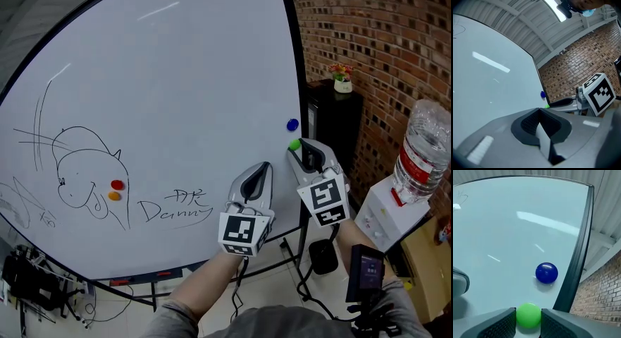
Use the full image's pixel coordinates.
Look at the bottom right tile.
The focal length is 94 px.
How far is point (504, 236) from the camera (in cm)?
16.4
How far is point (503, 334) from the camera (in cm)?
7.9
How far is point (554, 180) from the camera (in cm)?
27.1
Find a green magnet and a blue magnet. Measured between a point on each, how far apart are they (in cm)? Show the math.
Green magnet: at (529, 315), depth ≈ 11.0 cm
Blue magnet: at (547, 273), depth ≈ 11.7 cm
Gap in the image plane ≈ 5.8 cm
Depth gap = 11.7 - 11.0 = 0.7 cm
Straight-line distance = √(gap in the image plane² + depth gap²) = √(5.8² + 0.7²) = 5.8 cm
